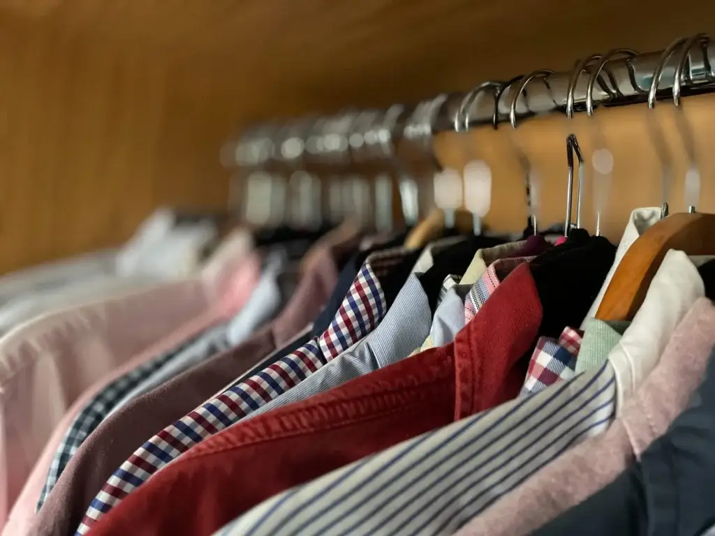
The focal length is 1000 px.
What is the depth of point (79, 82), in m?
0.77
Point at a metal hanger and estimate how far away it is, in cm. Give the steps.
Location: (600, 139)
Edge pixels: (597, 236), (605, 53)
Apparent size = sqrt((605 - 597)^2 + (236 - 53)^2) = 183 px
True size: about 11.0 cm
Distance from the camera = focal length * true size / apparent size = 1000 * 11.0 / 183 = 60.1 cm
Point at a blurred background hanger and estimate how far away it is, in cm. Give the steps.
Location: (523, 155)
Edge pixels: (524, 77), (533, 234)
Apparent size = sqrt((533 - 524)^2 + (234 - 77)^2) = 157 px
True size: about 8.9 cm
Distance from the camera = focal length * true size / apparent size = 1000 * 8.9 / 157 = 56.7 cm
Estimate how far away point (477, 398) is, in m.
0.40
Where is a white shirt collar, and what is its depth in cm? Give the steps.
Location: (655, 322)
Edge pixels: (616, 407), (688, 259)
Apparent size = sqrt((688 - 616)^2 + (407 - 259)^2) = 165 px
True size: about 6.5 cm
Distance from the camera = focal length * true size / apparent size = 1000 * 6.5 / 165 = 39.4 cm
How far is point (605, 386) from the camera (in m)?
0.39
